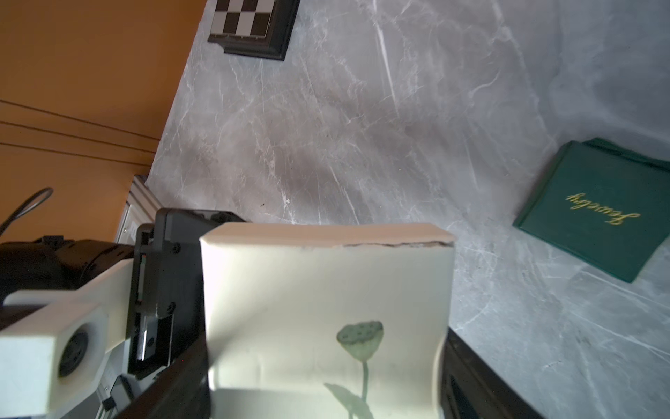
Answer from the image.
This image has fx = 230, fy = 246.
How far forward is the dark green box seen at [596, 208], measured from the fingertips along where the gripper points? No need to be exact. 12 centimetres.
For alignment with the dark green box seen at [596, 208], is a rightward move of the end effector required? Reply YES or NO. YES.
